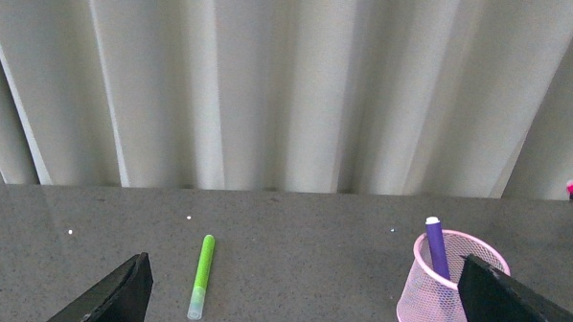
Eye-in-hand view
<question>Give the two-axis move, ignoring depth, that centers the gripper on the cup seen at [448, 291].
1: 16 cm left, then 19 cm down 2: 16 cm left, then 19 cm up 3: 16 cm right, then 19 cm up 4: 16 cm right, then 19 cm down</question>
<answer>4: 16 cm right, then 19 cm down</answer>
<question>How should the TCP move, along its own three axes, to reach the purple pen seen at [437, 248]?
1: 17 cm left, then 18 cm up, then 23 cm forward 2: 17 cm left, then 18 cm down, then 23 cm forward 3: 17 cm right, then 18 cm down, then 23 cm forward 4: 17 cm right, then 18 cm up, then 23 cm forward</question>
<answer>3: 17 cm right, then 18 cm down, then 23 cm forward</answer>
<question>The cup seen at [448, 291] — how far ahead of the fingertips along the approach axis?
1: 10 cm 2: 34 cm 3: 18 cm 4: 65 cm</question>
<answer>3: 18 cm</answer>
